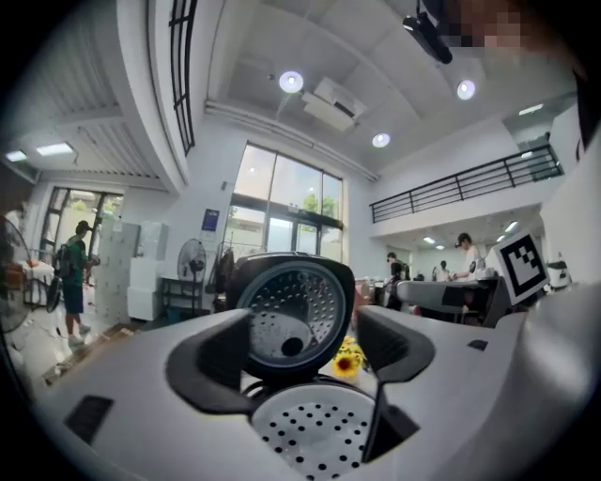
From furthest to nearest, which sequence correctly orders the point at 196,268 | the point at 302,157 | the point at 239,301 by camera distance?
the point at 302,157, the point at 196,268, the point at 239,301

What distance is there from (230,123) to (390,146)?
5.261 m

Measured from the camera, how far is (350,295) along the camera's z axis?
0.957 feet

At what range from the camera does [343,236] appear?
4.697 metres

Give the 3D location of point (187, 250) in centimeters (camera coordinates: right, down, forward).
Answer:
(-180.9, 16.4, 180.9)

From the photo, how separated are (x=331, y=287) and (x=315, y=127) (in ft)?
17.440

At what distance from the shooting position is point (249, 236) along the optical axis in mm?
3192

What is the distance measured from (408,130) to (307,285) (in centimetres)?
587.7

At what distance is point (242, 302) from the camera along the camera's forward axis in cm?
21.1

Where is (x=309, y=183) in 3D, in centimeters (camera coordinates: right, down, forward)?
(11.5, -177.2, 432.0)

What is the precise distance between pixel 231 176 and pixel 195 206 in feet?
3.462

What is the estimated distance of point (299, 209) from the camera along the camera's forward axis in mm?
3948

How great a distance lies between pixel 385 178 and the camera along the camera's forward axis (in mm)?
4838

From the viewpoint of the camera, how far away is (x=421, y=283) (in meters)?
0.138

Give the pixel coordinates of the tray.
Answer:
(314, 432)

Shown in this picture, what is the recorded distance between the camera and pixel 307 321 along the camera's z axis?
26.8cm

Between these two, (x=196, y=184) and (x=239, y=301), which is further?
(x=196, y=184)

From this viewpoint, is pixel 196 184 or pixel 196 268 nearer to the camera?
pixel 196 268
